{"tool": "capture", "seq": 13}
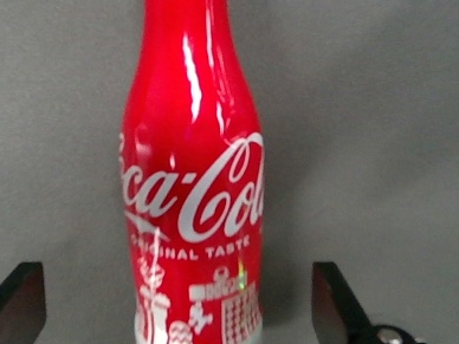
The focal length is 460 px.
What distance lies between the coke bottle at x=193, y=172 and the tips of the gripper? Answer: Around 1.6 inches to the coke bottle at x=193, y=172.
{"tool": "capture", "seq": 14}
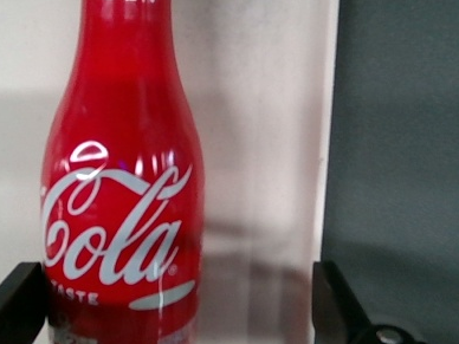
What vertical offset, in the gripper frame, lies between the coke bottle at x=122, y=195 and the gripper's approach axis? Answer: 1.3 inches up.
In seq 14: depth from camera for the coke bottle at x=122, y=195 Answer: 5.0 inches from the camera.
